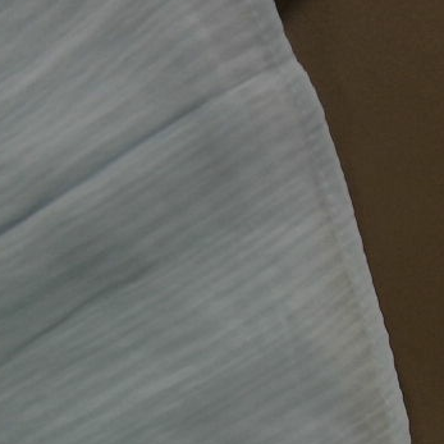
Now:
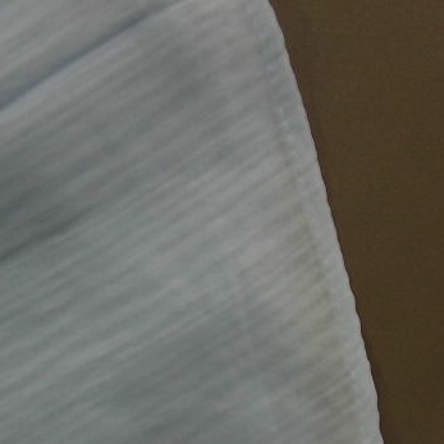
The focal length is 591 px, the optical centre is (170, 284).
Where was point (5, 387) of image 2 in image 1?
[88, 414]
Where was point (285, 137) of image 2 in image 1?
[326, 196]
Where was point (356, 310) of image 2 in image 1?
[389, 345]
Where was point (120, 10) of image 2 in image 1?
[184, 92]
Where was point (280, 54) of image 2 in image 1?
[321, 125]
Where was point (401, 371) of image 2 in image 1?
[430, 400]
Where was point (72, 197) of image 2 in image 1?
[143, 252]
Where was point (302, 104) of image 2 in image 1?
[341, 167]
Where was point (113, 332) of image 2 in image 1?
[179, 366]
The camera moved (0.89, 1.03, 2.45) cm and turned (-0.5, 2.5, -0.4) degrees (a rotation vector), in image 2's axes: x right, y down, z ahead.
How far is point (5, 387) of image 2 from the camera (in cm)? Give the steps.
Same point in image 1: (88, 414)
Lens distortion: small
Without the rotation = (88, 414) rotated by (0.5, -2.5, 0.4) degrees = (61, 409)
Shift in x = 61 - 5 = 56 px
Pixels from centre = 61 - 170 = -109 px
Depth = (focal length * move right - pixels from centre * move ahead) / shift = (591 * 0.89 - (-109) * 2.45) / 56 = (525.99 - (-267.05)) / 56 = 793.04 / 56 = 14.2 cm
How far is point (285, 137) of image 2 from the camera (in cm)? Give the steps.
Same point in image 1: (326, 196)
Lens distortion: small
Without the rotation = (326, 196) rotated by (0.5, -2.5, 0.4) degrees = (300, 193)
Shift in y = 193 - 137 = 56 px
Pixels from centre = 193 - 284 = -91 px
Depth = (focal length * move down - pixels from centre * move ahead) / shift = (591 * 1.03 - (-91) * 2.45) / 56 = (608.73 - (-222.95)) / 56 = 831.68 / 56 = 14.9 cm
